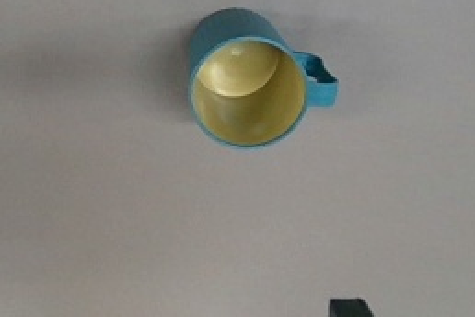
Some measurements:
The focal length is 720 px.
> If the handle were slid sideways to the nearer side edge of the photo, which edge would it reach, left or right?
[A] right
[B] left
[A] right
> Measuring sideways from the handle, which edge of the frame, left or right, could a ruler reach only in the longest distance?
[A] right
[B] left
[B] left
